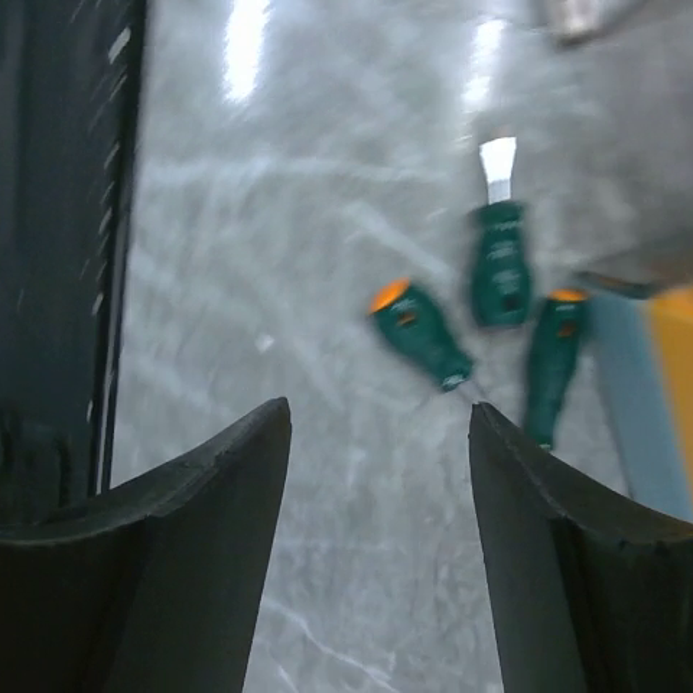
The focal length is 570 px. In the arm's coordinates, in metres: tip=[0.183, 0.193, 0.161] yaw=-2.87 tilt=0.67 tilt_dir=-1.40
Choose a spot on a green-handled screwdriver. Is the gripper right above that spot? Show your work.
Green-handled screwdriver: at (563, 314)
Going straight down, the gripper lands at: (367, 319)
Error right in the image ≈ 0.096 m
Error up in the image ≈ 0.005 m
Image right, in the arm's axes = (cos(yaw), sin(yaw)) = (cos(-2.87), sin(-2.87)) = (-0.963, -0.268)
Image up, in the arm's axes = (-sin(yaw), cos(yaw)) = (0.268, -0.963)
Move = error right · image right + error up · image up = 0.096 · (-0.963, -0.268) + 0.005 · (0.268, -0.963) = (-0.091, -0.031) m
Goal = tip + move = (0.183, 0.193) + (-0.091, -0.031) = (0.092, 0.162) m
Length of the move = √((-0.091)² + (-0.031)²) = 0.096 m
Lined up (within 0.02 m)? 0.096 ≥ 0.02, so no
